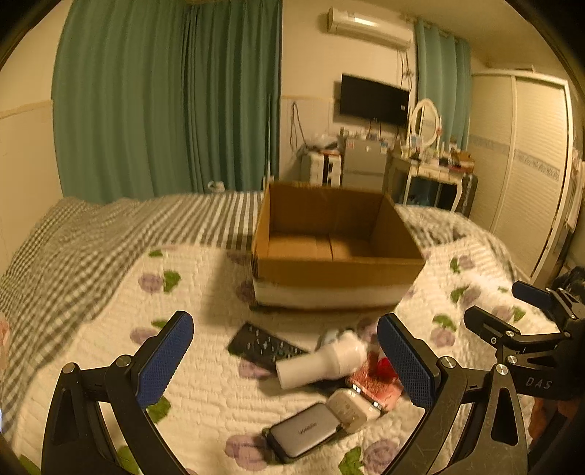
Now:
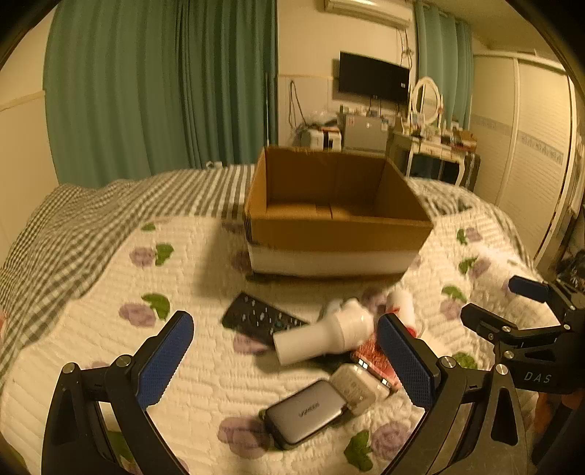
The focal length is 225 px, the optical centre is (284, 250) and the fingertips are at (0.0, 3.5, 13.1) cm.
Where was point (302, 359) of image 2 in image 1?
[301, 384]
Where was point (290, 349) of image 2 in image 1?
[290, 374]
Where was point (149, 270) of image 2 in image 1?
[158, 297]
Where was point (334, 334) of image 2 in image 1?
[331, 362]
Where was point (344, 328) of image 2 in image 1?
[339, 357]
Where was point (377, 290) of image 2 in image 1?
[371, 320]
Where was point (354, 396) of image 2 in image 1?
[347, 417]
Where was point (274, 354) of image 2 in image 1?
[276, 379]
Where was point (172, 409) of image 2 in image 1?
[183, 427]
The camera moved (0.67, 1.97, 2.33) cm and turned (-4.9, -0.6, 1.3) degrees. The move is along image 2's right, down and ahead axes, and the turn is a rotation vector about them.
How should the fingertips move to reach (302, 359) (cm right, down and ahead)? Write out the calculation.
Same point in image 1: (301, 384)
Lens distortion: too large to triangulate
Estimated depth ≈ 19.9 cm
Right of the camera ≈ 1.7 cm
Down from the camera ≈ 10.6 cm
Offset = (right, down, depth) − fingertips = (1.7, 10.6, 19.9) − (0.0, 3.5, 13.1) = (1.7, 7.1, 6.8) cm
Between the fingers? no
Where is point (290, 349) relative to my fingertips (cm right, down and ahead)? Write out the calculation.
Same point in image 1: (290, 374)
Lens distortion: too large to triangulate
Estimated depth ≈ 19.4 cm
Right of the camera ≈ 0.5 cm
Down from the camera ≈ 9.2 cm
Offset = (right, down, depth) − fingertips = (0.5, 9.2, 19.4) − (0.0, 3.5, 13.1) = (0.5, 5.7, 6.3) cm
Between the fingers? no
